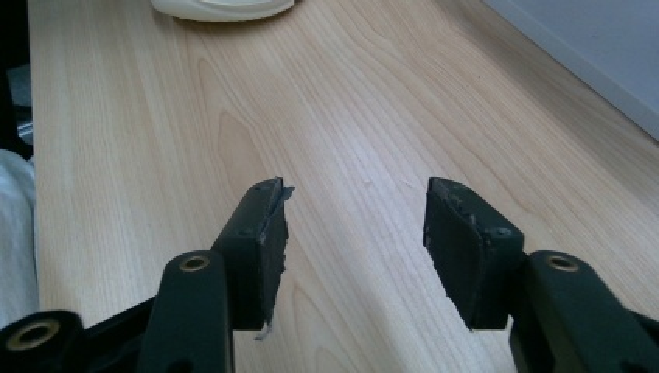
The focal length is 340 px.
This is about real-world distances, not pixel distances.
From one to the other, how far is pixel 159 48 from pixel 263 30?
0.083m

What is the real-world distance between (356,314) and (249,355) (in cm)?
5.4

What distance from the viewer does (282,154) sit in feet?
0.684

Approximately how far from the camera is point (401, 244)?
17.7 cm

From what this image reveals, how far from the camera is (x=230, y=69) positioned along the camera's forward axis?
247 millimetres

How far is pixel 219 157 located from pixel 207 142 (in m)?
0.016

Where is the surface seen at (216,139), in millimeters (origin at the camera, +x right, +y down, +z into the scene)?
(-72, -30, 218)

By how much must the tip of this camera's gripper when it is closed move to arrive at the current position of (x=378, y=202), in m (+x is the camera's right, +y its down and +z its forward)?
(0.019, 0.003, 0.076)

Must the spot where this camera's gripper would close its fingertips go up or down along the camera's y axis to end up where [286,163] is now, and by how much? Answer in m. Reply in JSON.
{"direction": "up", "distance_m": 0.020}

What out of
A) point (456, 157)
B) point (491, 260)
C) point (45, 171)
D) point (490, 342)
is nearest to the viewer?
point (491, 260)

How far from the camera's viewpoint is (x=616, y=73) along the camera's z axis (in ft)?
0.669

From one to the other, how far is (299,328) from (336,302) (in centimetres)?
2.2

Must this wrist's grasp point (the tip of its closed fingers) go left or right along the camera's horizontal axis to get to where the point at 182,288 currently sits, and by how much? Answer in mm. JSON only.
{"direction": "left", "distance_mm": 35}

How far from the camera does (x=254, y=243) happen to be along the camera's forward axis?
0.070m

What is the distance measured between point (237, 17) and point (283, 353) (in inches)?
9.32

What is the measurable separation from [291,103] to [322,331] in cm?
14.3

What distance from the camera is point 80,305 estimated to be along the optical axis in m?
0.176

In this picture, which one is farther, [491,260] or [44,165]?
[44,165]

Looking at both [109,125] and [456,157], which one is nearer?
[456,157]

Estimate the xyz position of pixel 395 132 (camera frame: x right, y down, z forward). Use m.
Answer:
(0.041, -0.033, 0.209)

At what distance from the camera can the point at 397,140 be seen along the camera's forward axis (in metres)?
0.207

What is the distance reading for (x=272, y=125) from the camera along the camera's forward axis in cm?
22.0

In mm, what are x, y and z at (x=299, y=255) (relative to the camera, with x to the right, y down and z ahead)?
(-16, 37, 179)

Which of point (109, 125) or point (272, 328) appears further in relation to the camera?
point (109, 125)

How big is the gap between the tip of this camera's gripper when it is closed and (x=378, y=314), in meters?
0.076

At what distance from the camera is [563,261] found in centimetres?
6.9

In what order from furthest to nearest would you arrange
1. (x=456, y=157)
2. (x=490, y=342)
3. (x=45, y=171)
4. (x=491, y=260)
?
1. (x=45, y=171)
2. (x=456, y=157)
3. (x=490, y=342)
4. (x=491, y=260)
